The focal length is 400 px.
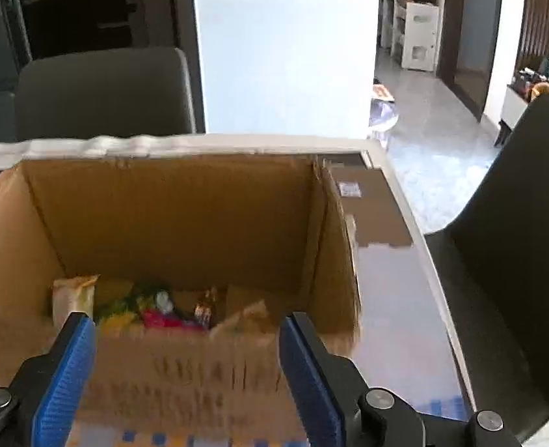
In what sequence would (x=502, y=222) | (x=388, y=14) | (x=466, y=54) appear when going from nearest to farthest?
(x=502, y=222) → (x=466, y=54) → (x=388, y=14)

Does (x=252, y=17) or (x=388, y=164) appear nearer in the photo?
(x=388, y=164)

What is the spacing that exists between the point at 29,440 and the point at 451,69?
12.265ft

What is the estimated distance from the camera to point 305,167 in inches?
10.90

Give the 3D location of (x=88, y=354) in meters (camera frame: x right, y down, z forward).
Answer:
(-0.052, 0.039, 0.102)

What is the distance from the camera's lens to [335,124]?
143.7 centimetres

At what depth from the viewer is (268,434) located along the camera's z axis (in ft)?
0.808

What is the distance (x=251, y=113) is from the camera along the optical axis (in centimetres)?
139.6

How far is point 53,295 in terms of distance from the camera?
0.308 meters

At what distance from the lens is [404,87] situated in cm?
290.2

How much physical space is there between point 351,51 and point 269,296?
3.738ft

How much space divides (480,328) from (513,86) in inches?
75.76

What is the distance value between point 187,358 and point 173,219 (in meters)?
0.154

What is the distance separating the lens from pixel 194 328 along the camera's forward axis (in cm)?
31.1

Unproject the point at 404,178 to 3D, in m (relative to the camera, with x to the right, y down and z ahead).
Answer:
(0.648, -0.214, 1.905)

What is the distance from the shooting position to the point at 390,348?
335 millimetres

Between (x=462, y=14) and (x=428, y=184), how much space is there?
2001 millimetres

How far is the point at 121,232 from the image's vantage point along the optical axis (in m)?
0.313

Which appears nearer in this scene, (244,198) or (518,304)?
(244,198)

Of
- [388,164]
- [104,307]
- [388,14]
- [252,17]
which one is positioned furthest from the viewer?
[388,14]

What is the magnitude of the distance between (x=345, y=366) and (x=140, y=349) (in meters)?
0.107

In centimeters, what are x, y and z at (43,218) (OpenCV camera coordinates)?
(-19.4, -0.3, 30.0)

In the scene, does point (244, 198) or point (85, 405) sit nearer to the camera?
point (85, 405)
